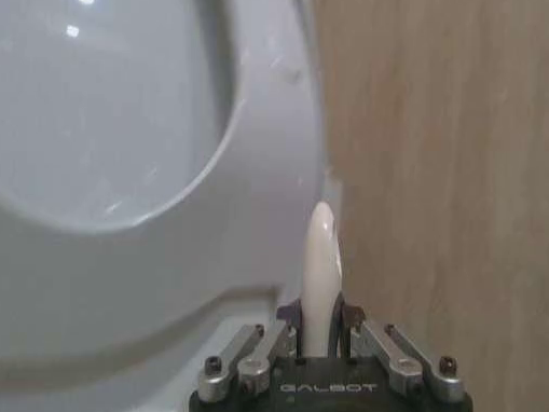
Prompt: For this image, determine the depth of the raised lid located at (98, 106).
(1) 26.9 cm
(2) 18.1 cm
Response: 1

Prompt: Estimate the distance from the camera to the toilet brush located at (321, 269).
(1) 11.0 cm
(2) 18.5 cm
Response: 2

Prompt: Work out how far the point at (313, 173) is from the camera's viewpoint.
(1) 32.2 cm
(2) 14.8 cm
Response: 1

Prompt: Can you tell how far the point at (369, 326) is from the camera?
(1) 9.0 cm
(2) 15.5 cm
Response: 2

Prompt: distance camera the point at (361, 337)
(1) 16.0 cm
(2) 8.6 cm
Response: 1

